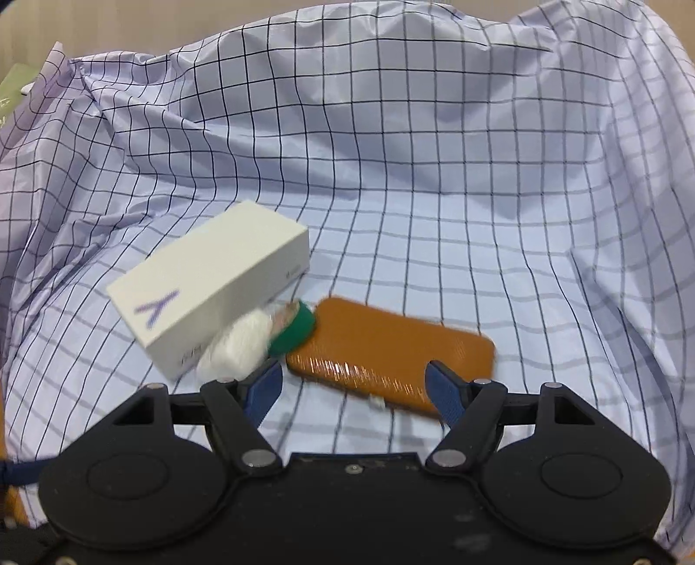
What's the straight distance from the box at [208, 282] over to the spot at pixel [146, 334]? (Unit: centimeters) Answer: 6.6 cm
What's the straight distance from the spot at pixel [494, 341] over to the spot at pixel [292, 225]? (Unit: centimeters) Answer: 21.2 cm
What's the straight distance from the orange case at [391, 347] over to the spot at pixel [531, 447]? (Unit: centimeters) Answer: 18.4 cm
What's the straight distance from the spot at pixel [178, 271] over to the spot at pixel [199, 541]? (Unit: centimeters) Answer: 25.2 cm
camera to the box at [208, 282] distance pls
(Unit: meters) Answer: 0.239 m
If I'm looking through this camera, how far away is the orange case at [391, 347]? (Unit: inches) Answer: 9.3 in
